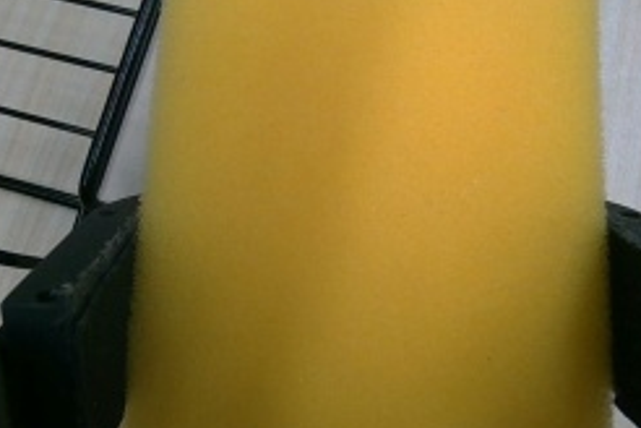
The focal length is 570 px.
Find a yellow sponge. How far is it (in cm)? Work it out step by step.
Position in the image: (368, 345)
Endpoints: (144, 210), (603, 210)
Apparent span = 603 - 144 = 459 px
Actual span ≈ 6.8 cm
Depth = focal length × actual span / apparent span = 570 × 6.8 / 459 = 8.4 cm
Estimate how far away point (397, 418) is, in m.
0.077
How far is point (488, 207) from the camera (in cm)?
8.1
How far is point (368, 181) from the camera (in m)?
0.081
